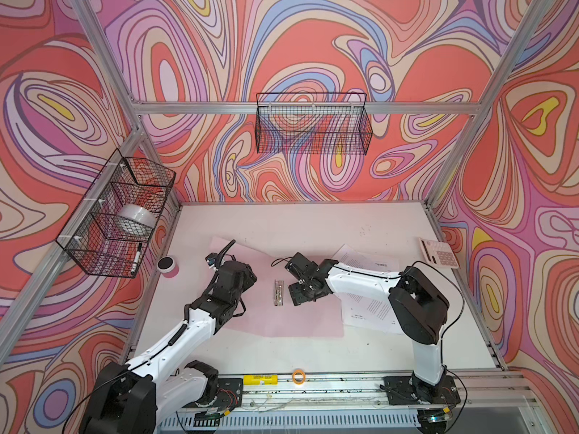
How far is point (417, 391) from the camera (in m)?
0.664
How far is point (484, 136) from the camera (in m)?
0.943
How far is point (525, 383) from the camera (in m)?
0.766
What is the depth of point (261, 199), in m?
1.263
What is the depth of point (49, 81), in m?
0.614
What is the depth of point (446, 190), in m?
1.179
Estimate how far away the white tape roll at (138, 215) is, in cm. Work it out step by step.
True span ≈ 11.7 cm
Edges: (119, 209), (157, 221)
Span in pixels = √((157 − 119)² + (221 − 209)²) = 40 px
Focal length ≈ 270 px
Distance = focal length × true span / span in pixels = 270 × 11.7 / 40 = 79.0 cm
